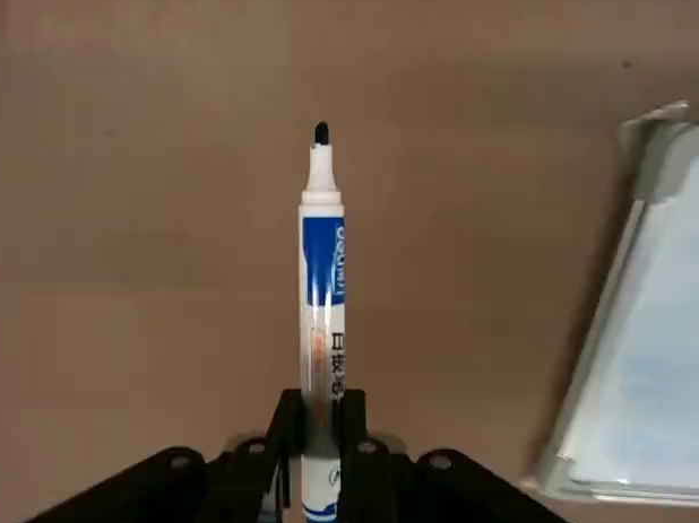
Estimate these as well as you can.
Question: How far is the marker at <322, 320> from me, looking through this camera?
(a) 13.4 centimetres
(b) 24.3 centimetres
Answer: a

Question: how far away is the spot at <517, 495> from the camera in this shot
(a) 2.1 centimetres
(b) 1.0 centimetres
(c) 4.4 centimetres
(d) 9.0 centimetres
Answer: d

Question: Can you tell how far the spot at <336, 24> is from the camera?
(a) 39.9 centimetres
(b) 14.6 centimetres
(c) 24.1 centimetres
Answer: c

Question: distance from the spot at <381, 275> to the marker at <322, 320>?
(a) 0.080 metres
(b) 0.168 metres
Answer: b

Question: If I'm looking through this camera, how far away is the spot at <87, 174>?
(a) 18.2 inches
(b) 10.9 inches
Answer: b

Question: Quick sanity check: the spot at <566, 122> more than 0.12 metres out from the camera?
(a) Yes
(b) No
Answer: a

